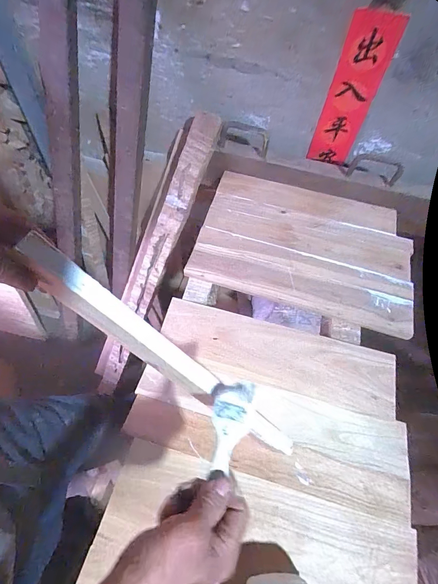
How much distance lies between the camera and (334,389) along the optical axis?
1.911 feet

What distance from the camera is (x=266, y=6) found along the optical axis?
0.589m

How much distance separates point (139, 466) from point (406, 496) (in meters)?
0.422

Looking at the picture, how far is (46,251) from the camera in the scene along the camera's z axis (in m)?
0.289

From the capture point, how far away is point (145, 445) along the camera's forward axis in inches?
20.69

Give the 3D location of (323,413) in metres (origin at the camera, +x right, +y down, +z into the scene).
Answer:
(0.182, 0.210, 0.562)

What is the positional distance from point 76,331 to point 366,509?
1.209m

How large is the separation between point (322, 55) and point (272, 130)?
0.614ft

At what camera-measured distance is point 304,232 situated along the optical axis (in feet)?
2.495

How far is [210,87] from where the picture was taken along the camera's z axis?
0.788 metres

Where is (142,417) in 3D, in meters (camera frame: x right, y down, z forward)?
(-0.129, 0.212, 0.548)

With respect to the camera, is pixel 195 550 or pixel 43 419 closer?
pixel 195 550

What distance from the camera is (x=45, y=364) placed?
1.371 meters

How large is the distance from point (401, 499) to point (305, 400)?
19.9cm

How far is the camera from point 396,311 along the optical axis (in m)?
0.659

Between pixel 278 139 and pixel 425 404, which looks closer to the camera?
pixel 278 139

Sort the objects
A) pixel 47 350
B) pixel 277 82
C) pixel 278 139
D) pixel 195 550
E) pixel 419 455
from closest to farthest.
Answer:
pixel 195 550 < pixel 277 82 < pixel 278 139 < pixel 419 455 < pixel 47 350

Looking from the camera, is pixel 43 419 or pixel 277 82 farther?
pixel 277 82

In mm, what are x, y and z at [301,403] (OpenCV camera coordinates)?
(144, 195, 569)

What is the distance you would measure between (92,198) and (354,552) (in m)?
1.063

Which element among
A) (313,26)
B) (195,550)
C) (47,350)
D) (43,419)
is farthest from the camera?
(47,350)

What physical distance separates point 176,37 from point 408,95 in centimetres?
51.1

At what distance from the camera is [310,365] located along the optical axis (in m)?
0.600
